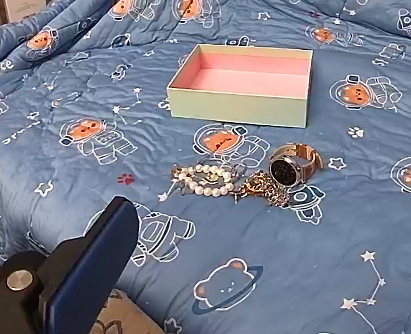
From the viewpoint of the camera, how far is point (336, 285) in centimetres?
31.8

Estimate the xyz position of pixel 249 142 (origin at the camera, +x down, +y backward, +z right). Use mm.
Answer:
(-32, -502, 57)

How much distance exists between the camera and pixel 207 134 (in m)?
0.521

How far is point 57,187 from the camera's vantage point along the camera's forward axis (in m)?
0.451

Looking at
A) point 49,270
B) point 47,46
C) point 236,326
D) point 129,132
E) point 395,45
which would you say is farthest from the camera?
point 47,46

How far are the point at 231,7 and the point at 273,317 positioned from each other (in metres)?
0.654

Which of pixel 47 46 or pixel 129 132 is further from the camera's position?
pixel 47 46

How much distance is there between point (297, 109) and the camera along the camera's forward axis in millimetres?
494

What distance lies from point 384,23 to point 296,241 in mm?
550

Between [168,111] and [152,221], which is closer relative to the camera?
[152,221]

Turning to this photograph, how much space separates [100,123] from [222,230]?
0.886ft

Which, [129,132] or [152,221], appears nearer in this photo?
[152,221]

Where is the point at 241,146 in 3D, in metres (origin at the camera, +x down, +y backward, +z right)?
(-0.026, -0.496, 0.046)

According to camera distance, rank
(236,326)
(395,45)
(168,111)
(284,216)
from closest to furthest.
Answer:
(236,326)
(284,216)
(168,111)
(395,45)

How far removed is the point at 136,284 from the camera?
0.354 metres

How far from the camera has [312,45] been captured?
0.700 m

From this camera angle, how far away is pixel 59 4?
0.778m

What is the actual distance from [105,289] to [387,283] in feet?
0.959

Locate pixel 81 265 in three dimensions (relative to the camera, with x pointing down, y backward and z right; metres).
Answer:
(0.024, -0.087, -0.030)

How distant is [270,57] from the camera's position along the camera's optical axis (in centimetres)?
60.9

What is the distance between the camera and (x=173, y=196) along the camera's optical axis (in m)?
0.430

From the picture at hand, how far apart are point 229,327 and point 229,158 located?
23.0 cm

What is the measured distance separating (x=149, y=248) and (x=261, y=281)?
4.45 inches
